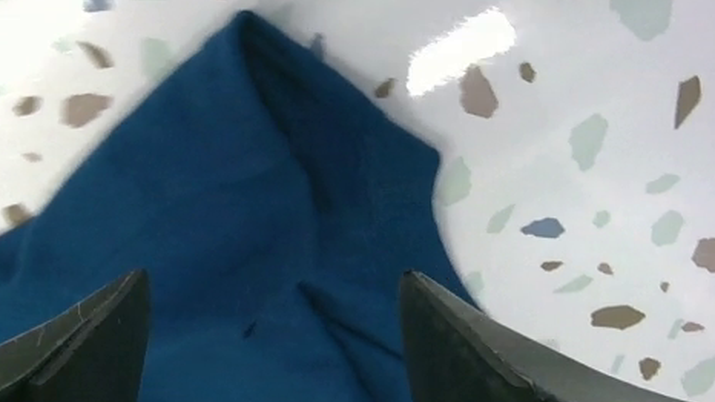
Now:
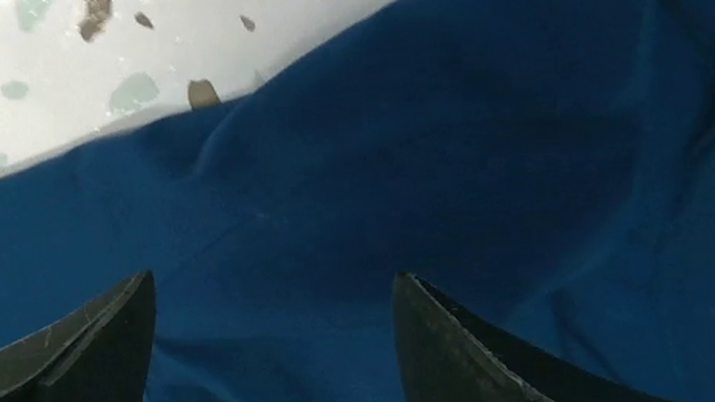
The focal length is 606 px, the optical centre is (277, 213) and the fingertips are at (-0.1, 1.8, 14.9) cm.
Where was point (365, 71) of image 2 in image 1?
[115, 174]
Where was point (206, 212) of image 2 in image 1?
[40, 305]
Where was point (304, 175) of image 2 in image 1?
[100, 259]
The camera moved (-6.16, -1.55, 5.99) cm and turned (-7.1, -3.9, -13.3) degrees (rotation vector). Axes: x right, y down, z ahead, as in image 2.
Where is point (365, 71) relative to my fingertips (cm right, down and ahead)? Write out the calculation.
In image 1: (115, 174)
Lens distortion: small
With the camera's turn undone = (115, 174) rotated by (7.1, 3.9, 13.3) degrees = (177, 67)
Disparity in x = 177 - 365 = -188 px
Pixels from centre = 177 - 277 = -100 px
Depth = (focal length × move right - pixels from centre × move ahead) / disparity = (606 × (-6.16) - (-100) × 5.99) / (-188) = (-3732.96 - (-599)) / (-188) = -3133.96 / (-188) = 16.7 cm
Right of the camera = (x - centre x) × depth / focal length = (365 - 277) × 16.7 / 606 = 2.4 cm
Down from the camera = (y - centre y) × depth / focal length = (71 - 213) × 16.7 / 606 = -3.9 cm
From the fingertips = (right, down, depth) - fingertips = (2.4, -3.9, 16.7) - (-0.1, 1.8, 14.9) = (2.5, -5.7, 1.8) cm
Between the fingers? no
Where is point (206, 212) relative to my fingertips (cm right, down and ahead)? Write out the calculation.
In image 1: (40, 305)
Lens distortion: small
With the camera's turn undone = (40, 305) rotated by (7.1, 3.9, 13.3) degrees = (82, 178)
Disparity in x = 82 - 206 = -124 px
Pixels from centre = 82 - 277 = -195 px
Depth = (focal length × move right - pixels from centre × move ahead) / disparity = (606 × (-6.16) - (-195) × 5.99) / (-124) = (-3732.96 - (-1168.05)) / (-124) = -2564.91 / (-124) = 20.7 cm
Right of the camera = (x - centre x) × depth / focal length = (206 - 277) × 20.7 / 606 = -2.4 cm
Down from the camera = (y - centre y) × depth / focal length = (212 - 213) × 20.7 / 606 = 0.0 cm
From the fingertips = (right, down, depth) - fingertips = (-2.4, 0.0, 20.7) - (-0.1, 1.8, 14.9) = (-2.3, -1.8, 5.8) cm
Between the fingers? no
